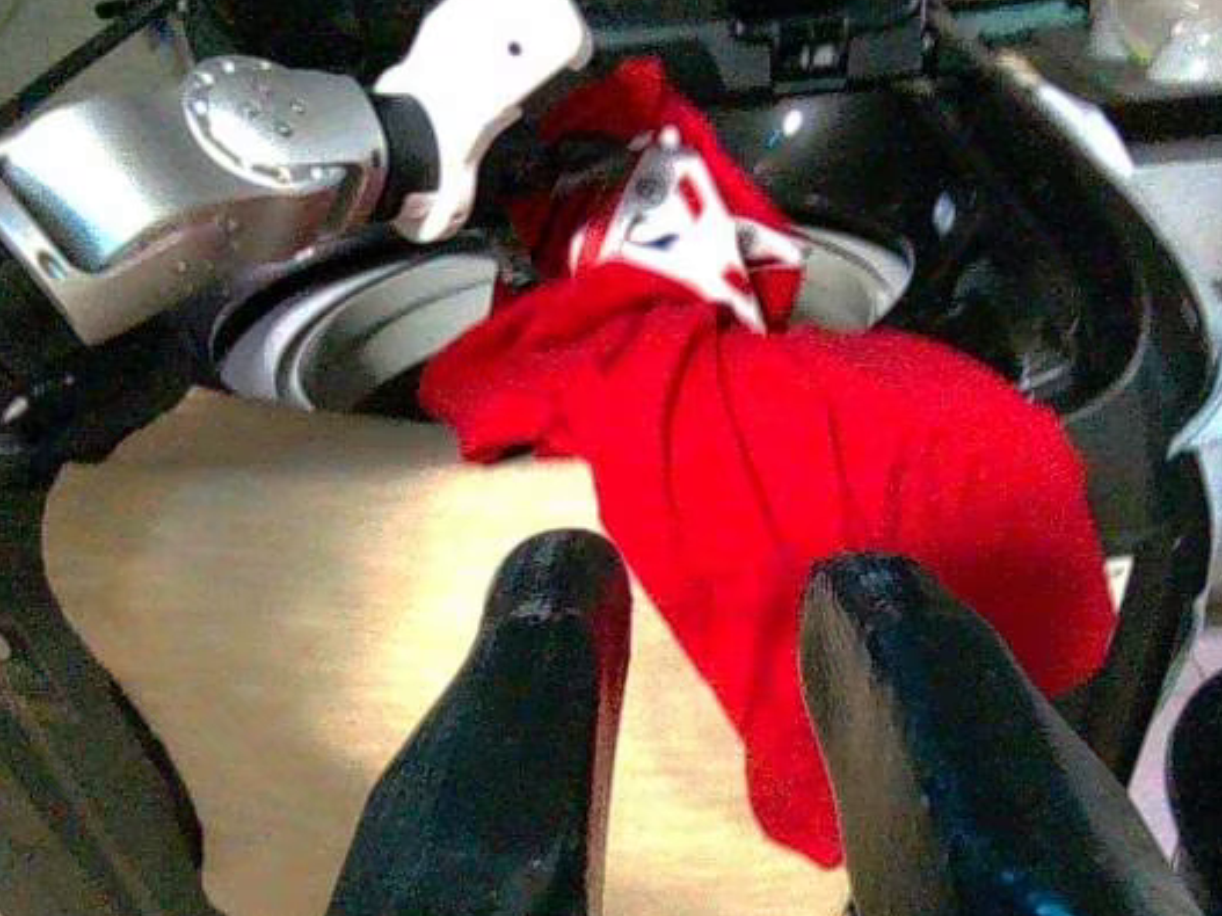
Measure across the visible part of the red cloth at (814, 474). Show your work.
True size ~ 13.9 cm
Opposite edges: (656, 602), (964, 355)
Apparent size = sqrt((964 - 656)**2 + (602 - 355)**2) = 395 px
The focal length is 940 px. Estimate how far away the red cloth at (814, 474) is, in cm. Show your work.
Distance from the camera = focal length * true size / apparent size = 940 * 13.9 / 395 = 33.1 cm
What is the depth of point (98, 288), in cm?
27.7
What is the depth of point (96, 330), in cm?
28.9
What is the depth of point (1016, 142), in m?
0.439
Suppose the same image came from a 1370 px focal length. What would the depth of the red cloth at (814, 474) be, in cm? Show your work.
Distance from the camera = focal length * true size / apparent size = 1370 * 13.9 / 395 = 48.2 cm
